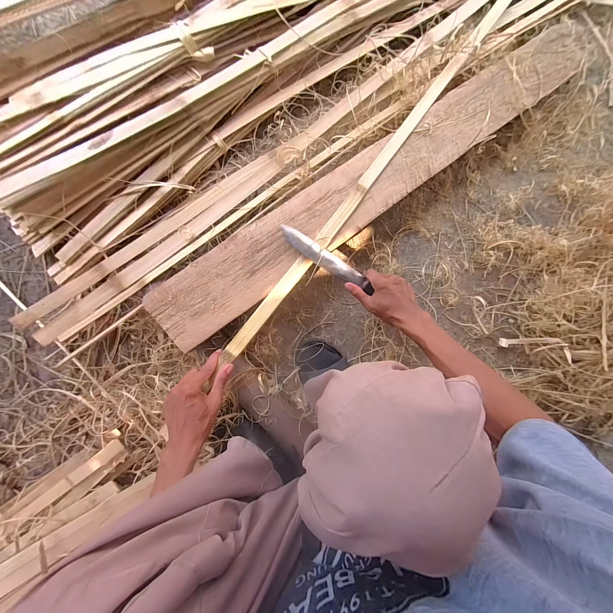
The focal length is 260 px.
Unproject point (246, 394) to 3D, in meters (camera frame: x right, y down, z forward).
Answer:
(-0.119, 0.173, 0.515)

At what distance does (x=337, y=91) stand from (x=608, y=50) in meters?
0.710

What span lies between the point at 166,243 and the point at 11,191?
24.5 cm

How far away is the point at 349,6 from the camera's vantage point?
0.540 meters

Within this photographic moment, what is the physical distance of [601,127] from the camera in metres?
0.649

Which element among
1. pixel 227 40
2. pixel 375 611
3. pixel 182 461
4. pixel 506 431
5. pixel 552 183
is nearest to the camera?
pixel 375 611

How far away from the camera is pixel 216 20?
515 millimetres

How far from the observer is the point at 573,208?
0.608m

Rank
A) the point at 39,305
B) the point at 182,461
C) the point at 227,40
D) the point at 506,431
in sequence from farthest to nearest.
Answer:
the point at 227,40 → the point at 39,305 → the point at 182,461 → the point at 506,431

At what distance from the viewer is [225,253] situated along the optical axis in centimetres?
47.6

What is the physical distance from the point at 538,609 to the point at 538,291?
630 millimetres

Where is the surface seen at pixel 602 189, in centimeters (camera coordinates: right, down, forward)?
(64.7, -25.6, 57.2)

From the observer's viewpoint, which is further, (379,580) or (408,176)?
(408,176)

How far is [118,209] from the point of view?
20.63 inches

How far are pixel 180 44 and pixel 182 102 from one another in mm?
132

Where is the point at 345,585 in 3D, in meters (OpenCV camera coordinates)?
(0.034, 0.244, 0.229)

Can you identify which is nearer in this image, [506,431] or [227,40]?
[506,431]

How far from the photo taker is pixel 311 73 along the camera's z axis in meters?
0.557

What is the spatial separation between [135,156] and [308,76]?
0.393m

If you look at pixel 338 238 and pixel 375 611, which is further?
pixel 338 238

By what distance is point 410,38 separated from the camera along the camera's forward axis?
58.5cm

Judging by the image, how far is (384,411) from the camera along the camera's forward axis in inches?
6.04

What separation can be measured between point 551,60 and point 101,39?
95.3 cm
